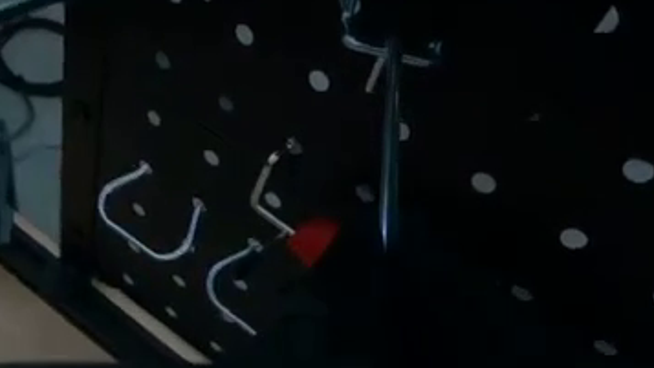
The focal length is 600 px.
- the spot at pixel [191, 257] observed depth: 32.0 centimeters
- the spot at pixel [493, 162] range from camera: 19.6 centimeters
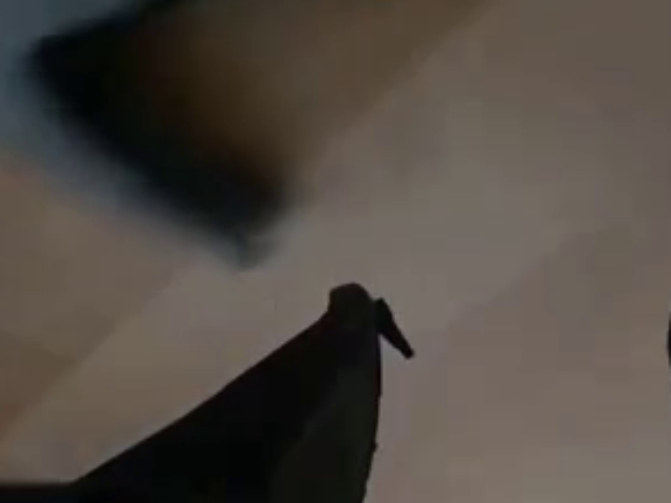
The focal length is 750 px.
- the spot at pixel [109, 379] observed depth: 17.1 centimeters
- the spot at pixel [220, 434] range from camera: 6.8 centimeters
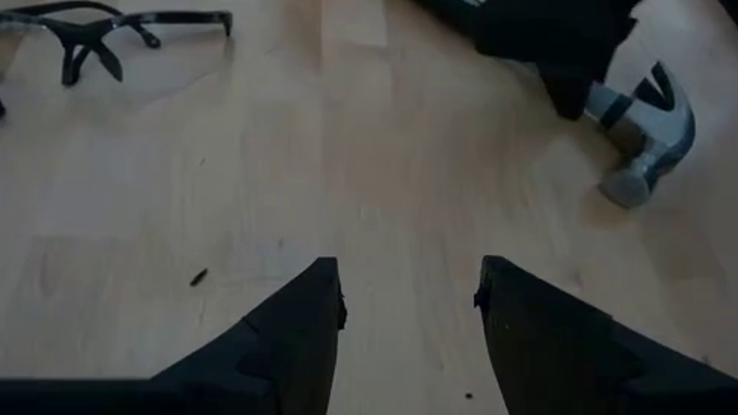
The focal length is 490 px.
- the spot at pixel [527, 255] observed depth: 25.1 centimeters
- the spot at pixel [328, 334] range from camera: 9.1 centimeters
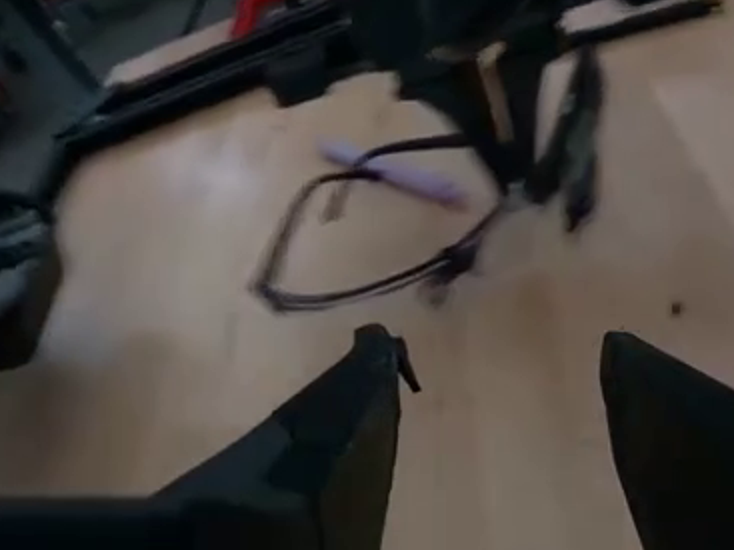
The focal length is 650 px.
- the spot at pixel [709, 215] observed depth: 28.2 centimeters
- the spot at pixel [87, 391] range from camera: 39.7 centimeters
